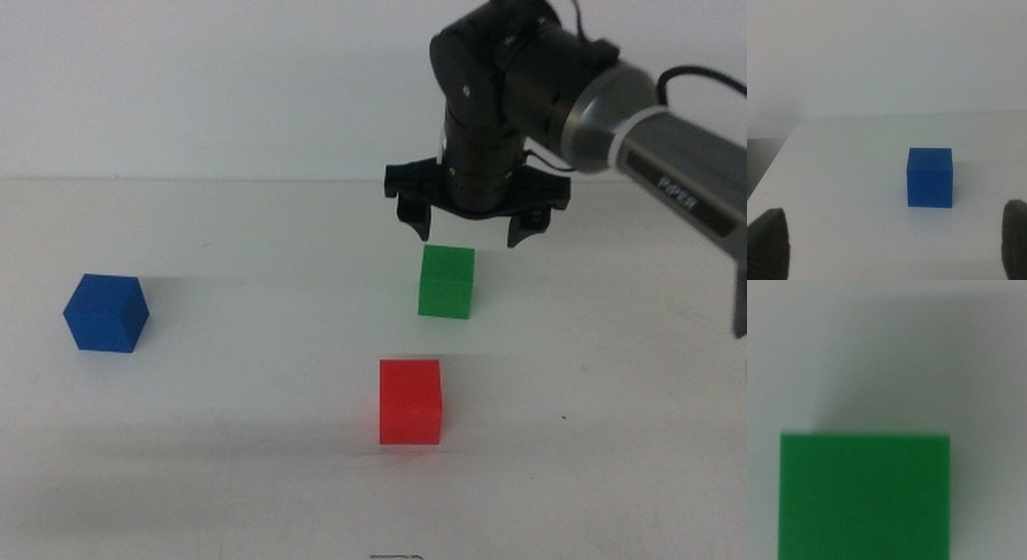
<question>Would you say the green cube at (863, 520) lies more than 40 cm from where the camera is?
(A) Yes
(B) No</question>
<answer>(B) No</answer>
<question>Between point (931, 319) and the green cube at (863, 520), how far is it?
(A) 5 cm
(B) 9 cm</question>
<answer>(B) 9 cm</answer>
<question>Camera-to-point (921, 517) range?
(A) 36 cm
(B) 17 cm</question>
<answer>(B) 17 cm</answer>
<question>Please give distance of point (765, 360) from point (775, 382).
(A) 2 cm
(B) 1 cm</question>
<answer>(B) 1 cm</answer>
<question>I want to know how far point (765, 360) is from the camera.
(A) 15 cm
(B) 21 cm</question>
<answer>(B) 21 cm</answer>
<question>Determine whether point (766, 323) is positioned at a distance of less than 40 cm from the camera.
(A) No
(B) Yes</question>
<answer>(B) Yes</answer>
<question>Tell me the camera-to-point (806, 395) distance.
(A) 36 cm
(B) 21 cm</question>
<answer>(B) 21 cm</answer>
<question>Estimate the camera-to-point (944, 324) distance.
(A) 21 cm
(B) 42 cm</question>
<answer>(A) 21 cm</answer>
